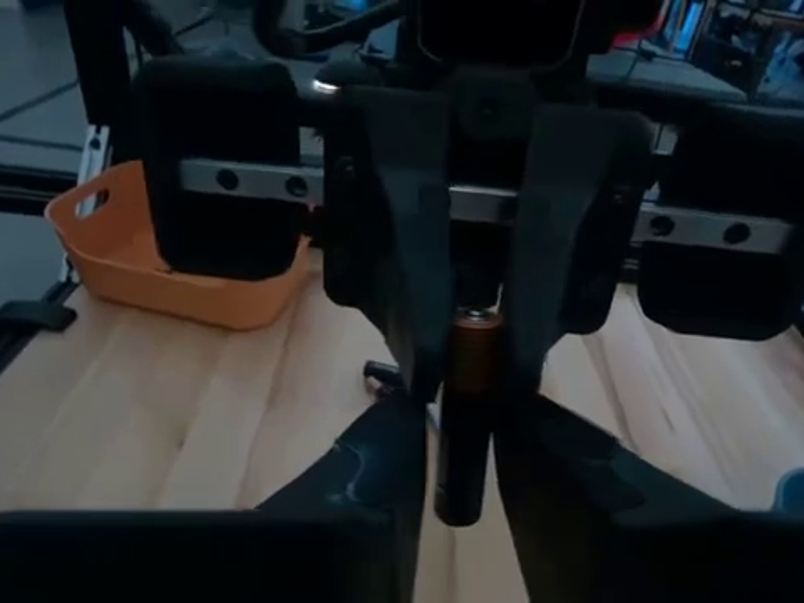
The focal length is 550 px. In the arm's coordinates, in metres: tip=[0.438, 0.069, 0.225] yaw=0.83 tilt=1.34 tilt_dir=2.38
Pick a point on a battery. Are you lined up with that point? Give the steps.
Battery: pixel (464, 394)
Spot straight below the gripper: (455, 397)
Offset right in the picture ≈ 0.000 m
Offset up in the picture ≈ -0.008 m
Picture right, in the arm's axes = (cos(yaw), sin(yaw)) = (cos(0.83), sin(0.83)) = (0.675, 0.738)
Picture up, in the arm's axes = (-sin(yaw), cos(yaw)) = (-0.738, 0.675)
Move = offset right × picture right + offset up × picture up = 0.000 × (0.675, 0.738) + (-0.008) × (-0.738, 0.675) = (0.006, -0.005) m
Goal = tip + move = (0.438, 0.069) + (0.006, -0.005) = (0.444, 0.064) m
Length of the move = √(0.006² + (-0.005)²) = 0.008 m
Lined up (within 0.02 m)? 0.008 < 0.02, so yes
